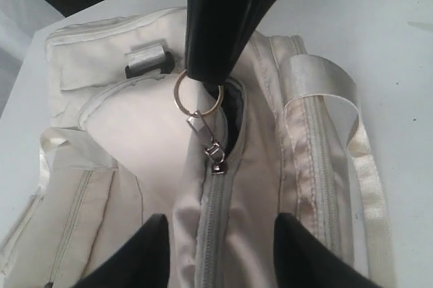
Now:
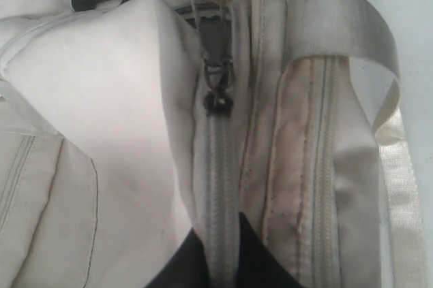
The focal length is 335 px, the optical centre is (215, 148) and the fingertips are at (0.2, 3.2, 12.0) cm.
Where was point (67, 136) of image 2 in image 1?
[125, 165]
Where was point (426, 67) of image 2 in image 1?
[388, 100]
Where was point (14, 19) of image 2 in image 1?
[87, 88]
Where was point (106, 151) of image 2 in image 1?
[153, 175]
